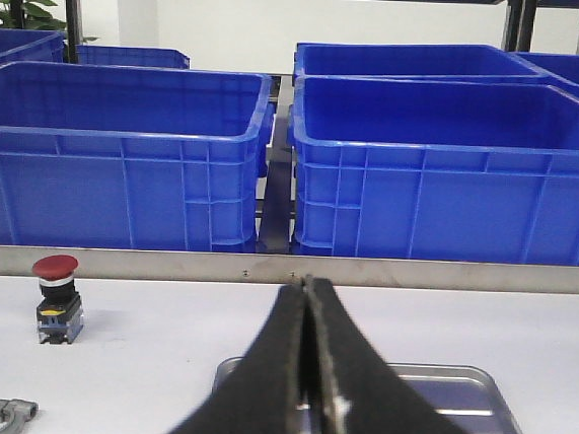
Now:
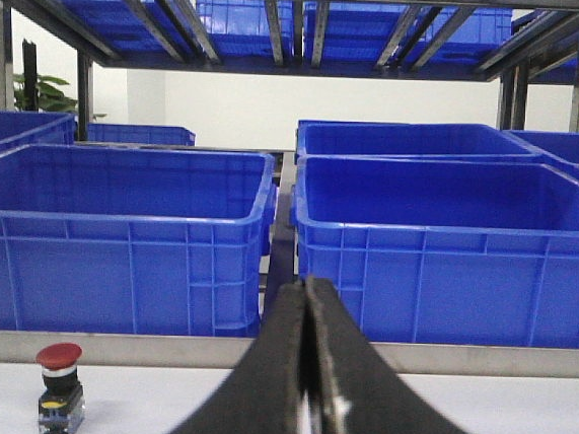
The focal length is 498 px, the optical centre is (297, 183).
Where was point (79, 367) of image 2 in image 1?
[77, 279]
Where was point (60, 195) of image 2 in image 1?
[50, 113]
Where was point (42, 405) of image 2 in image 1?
[40, 313]
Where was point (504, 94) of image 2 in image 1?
[511, 17]
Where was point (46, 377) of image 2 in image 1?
[43, 287]
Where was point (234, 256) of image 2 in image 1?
[230, 173]
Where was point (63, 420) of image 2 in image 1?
[62, 327]
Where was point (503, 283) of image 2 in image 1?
[501, 201]
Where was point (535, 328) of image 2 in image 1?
[530, 244]
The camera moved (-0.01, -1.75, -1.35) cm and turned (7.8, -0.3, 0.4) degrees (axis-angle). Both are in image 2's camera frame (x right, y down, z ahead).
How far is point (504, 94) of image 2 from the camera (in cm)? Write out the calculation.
In image 1: (511, 17)
Lens distortion: small
With the camera's turn undone = (511, 17) rotated by (-7.8, 0.3, -0.4) degrees = (506, 88)
Shift in y = 88 - 94 = -6 px, too small to triangulate
Depth by eye ≈ 215.3 cm
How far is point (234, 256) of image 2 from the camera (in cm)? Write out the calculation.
In image 1: (230, 173)
Lens distortion: small
With the camera's turn undone = (230, 173) rotated by (-7.8, 0.3, -0.4) degrees = (232, 242)
Shift in y = 242 - 256 = -14 px
Pixels from centre = 242 - 183 = 59 px
Depth = (focal length · move down - pixels from centre · move ahead) / shift = (498 · (-1.75) - 59 · (-1.35)) / (-14) = (-871.5 - (-79.65)) / (-14) = -791.85 / (-14) = 56.6 cm
